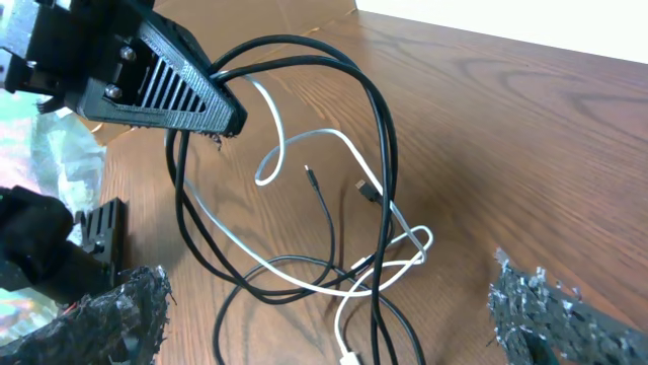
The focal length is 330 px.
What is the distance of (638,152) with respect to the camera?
335 mm

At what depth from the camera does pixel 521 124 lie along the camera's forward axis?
1.369 ft

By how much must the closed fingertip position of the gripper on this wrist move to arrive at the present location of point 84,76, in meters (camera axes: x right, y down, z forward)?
(-0.121, -0.088, 0.072)

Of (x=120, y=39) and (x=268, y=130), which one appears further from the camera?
(x=268, y=130)

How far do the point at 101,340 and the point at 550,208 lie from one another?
0.37 m

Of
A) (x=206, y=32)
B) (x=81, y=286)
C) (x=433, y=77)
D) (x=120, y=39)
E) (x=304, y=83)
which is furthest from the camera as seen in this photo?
(x=206, y=32)

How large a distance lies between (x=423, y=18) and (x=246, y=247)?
25.86 inches

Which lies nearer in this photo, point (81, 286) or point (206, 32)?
point (81, 286)

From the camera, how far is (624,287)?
0.26m

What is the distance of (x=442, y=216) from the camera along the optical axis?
35.8 centimetres

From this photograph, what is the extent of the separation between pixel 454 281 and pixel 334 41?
2.336 feet

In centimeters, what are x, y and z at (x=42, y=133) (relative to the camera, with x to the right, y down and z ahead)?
(-70.0, -11.9, 81.6)

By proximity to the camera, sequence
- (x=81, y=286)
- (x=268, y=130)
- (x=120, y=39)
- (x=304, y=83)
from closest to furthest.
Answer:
1. (x=120, y=39)
2. (x=81, y=286)
3. (x=268, y=130)
4. (x=304, y=83)

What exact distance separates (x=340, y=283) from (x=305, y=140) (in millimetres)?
282

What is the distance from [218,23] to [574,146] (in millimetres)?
816

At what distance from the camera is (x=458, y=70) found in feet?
1.83

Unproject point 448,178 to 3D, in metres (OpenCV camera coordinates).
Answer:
(0.152, -0.002, 0.393)

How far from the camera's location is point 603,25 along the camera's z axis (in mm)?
441

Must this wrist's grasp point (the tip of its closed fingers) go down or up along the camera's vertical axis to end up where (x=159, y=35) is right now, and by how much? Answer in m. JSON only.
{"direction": "up", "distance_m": 0.107}

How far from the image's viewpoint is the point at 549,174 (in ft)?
1.15

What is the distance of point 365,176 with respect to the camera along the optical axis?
445 millimetres

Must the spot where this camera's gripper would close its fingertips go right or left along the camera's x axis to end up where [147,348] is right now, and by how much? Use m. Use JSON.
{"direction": "left", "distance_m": 0.046}

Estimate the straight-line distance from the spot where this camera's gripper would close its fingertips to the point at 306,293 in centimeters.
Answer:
26.5

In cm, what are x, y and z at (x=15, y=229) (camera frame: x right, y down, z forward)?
(-31.9, 5.1, 34.1)

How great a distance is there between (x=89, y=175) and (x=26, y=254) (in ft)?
2.17

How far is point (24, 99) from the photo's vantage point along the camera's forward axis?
0.77 metres

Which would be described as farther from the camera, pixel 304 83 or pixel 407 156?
pixel 304 83
